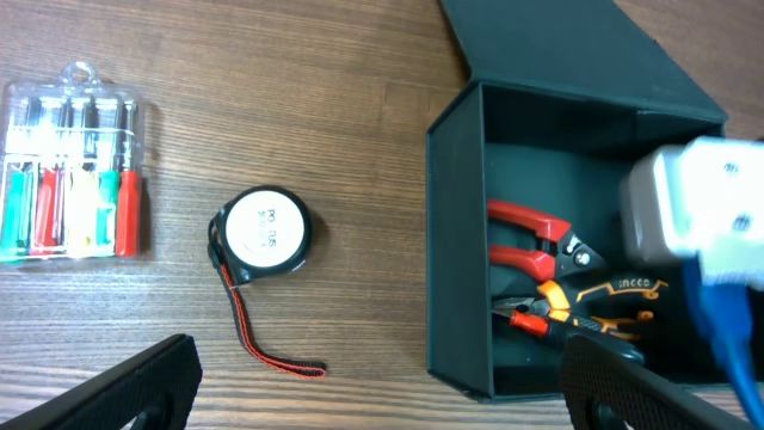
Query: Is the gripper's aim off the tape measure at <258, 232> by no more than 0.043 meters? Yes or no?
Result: no
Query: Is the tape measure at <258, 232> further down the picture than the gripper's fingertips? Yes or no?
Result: No.
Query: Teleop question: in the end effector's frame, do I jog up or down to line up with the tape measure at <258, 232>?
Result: The gripper should go down.
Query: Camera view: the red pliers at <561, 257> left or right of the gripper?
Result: Looks like right.
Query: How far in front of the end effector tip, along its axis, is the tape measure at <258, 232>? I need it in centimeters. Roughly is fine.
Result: About 13 centimeters along the axis.
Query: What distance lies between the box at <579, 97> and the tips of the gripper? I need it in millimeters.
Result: Roughly 228 millimeters.
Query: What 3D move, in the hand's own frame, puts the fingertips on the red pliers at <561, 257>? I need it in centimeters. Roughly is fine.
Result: It's 14 centimeters to the right, 9 centimeters down and 18 centimeters forward in the gripper's frame.
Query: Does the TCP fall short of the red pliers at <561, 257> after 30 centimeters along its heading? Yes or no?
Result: no
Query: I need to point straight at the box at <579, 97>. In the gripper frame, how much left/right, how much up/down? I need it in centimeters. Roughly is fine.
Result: The sideways and vertical offset from the gripper's axis to the box at <579, 97> is 13 centimeters to the right and 3 centimeters up.
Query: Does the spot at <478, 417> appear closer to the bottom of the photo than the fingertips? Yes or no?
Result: Yes.
